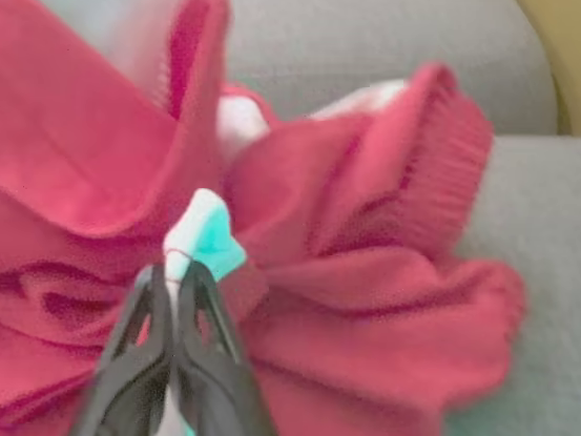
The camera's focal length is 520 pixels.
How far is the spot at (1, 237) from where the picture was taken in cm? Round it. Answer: 11
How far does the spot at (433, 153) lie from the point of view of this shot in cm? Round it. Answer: 17
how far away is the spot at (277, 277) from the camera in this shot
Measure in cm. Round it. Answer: 15
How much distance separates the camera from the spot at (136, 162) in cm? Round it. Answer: 12
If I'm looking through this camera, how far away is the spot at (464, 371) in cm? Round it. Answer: 15
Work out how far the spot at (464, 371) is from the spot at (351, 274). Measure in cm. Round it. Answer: 4
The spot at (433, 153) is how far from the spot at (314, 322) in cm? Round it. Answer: 6
